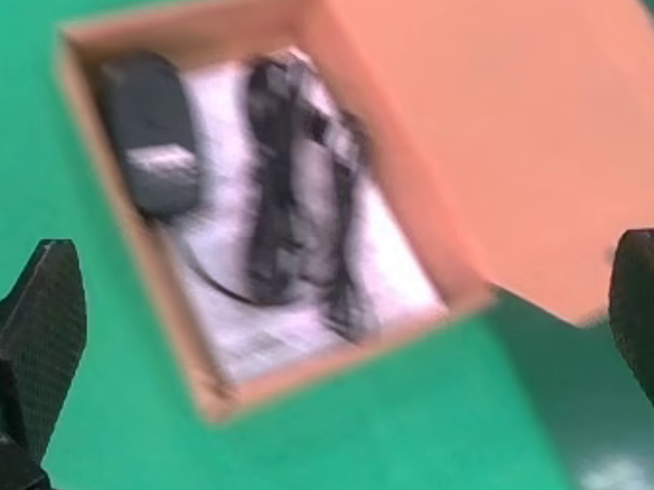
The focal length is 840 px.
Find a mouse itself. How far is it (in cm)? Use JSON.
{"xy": [141, 89], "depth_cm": 50.3}
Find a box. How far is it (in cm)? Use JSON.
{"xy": [471, 24], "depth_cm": 56.3}
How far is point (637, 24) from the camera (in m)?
0.610
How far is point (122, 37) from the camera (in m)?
0.508
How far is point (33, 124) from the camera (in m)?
0.509
